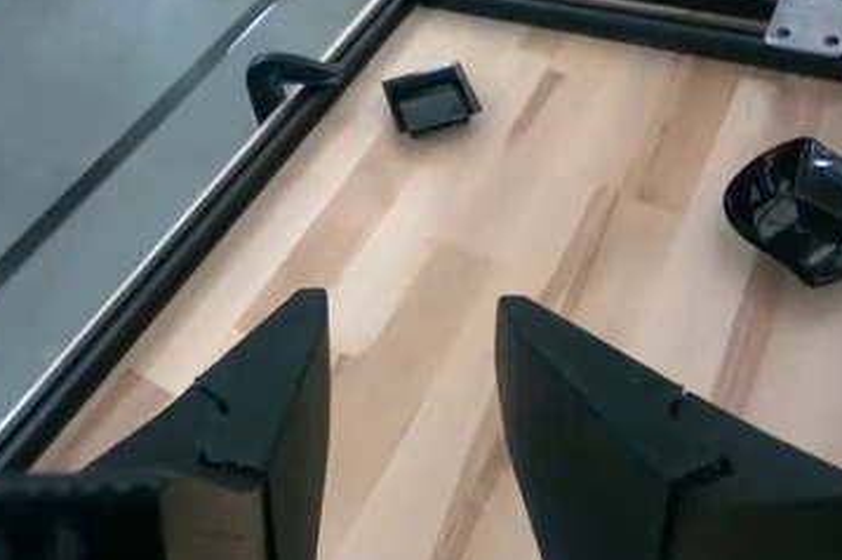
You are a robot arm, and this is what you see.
Q: Please work out how wide the flat square plate near [431, 100] is. Use inches. Tell me briefly.
A: Looks like 2.4 in.
Q: Depth reading at the wavy-edged bowl-like plate near [814, 205] (inches)? Tell me briefly.
A: 16.7 in.
Q: what's the real distance the wavy-edged bowl-like plate near [814, 205] to the flat square plate near [431, 100]
Use inches. Tell me briefly.
A: Best guess: 10.2 in.
